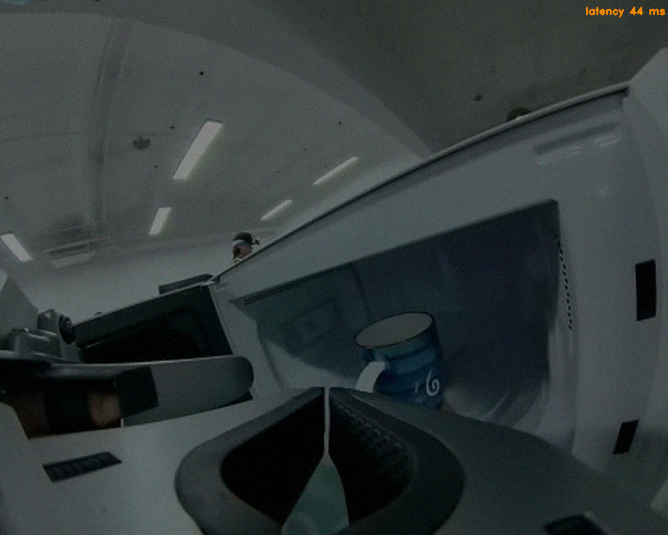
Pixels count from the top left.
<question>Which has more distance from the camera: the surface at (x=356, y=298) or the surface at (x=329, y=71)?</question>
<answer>surface at (x=329, y=71)</answer>
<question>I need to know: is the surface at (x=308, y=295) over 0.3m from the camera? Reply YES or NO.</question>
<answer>YES</answer>
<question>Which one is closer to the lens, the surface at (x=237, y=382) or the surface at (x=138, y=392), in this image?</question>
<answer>surface at (x=138, y=392)</answer>
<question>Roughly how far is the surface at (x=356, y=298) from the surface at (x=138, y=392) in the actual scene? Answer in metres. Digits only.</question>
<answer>0.379</answer>
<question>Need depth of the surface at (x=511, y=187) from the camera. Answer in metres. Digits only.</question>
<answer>0.066</answer>
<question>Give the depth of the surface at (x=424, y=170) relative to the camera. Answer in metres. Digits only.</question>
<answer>0.084</answer>
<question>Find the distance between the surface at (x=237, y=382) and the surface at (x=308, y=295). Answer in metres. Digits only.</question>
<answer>0.245</answer>
